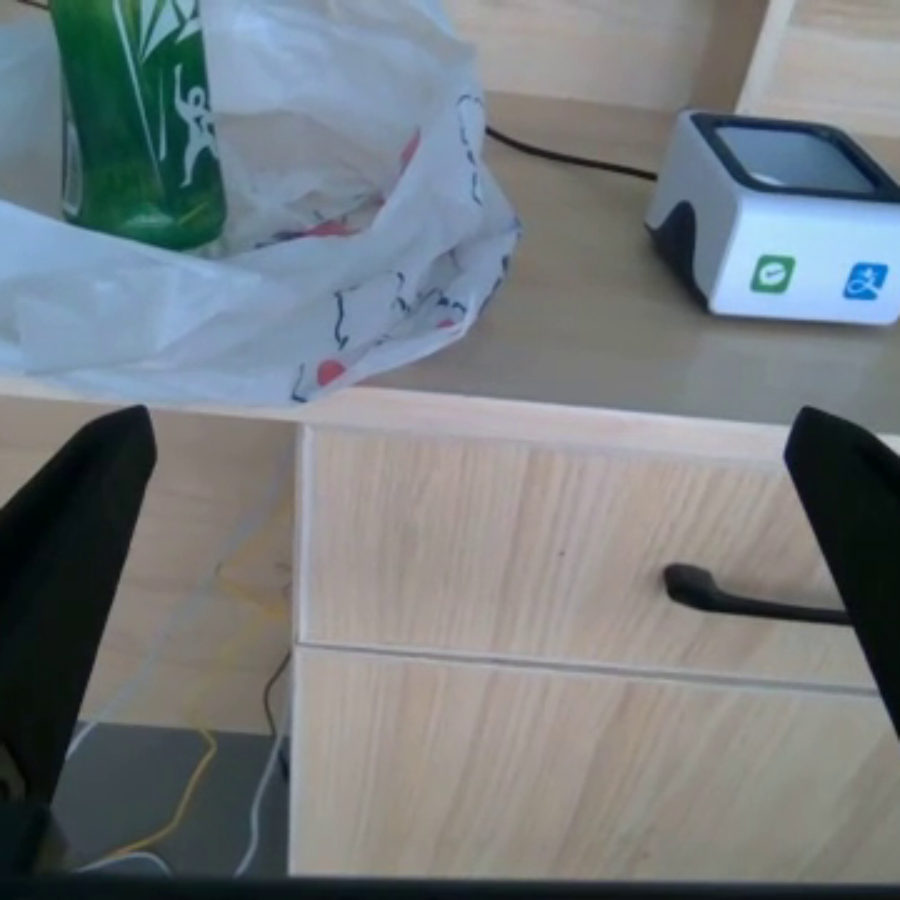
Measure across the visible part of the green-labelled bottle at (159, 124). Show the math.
Physical span: about 6.0 cm
Endpoints: (64, 130), (213, 121)
Apparent span = sqrt((213 - 64)^2 + (130 - 121)^2) = 149 px
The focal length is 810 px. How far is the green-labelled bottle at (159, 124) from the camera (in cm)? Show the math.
Depth = focal length * physical span / apparent span = 810 * 6.0 / 149 = 32.6 cm
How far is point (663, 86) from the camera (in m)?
0.681
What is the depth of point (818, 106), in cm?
69.1
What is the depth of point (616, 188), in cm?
46.5
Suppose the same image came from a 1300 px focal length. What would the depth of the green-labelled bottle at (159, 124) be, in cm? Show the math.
Depth = focal length * physical span / apparent span = 1300 * 6.0 / 149 = 52.3 cm
